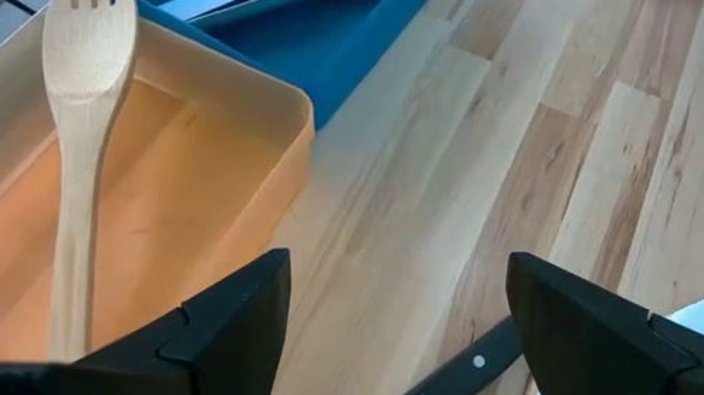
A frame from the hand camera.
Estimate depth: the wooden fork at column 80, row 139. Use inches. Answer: 10.1 inches.
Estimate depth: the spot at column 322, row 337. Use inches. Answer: 10.4 inches.
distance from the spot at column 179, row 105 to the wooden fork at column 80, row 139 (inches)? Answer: 3.4 inches.
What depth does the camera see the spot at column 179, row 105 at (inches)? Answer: 13.0 inches.
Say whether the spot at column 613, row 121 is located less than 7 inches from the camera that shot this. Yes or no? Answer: No.
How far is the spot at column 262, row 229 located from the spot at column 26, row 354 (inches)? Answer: 5.8 inches.
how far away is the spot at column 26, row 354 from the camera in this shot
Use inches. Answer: 10.2 inches.
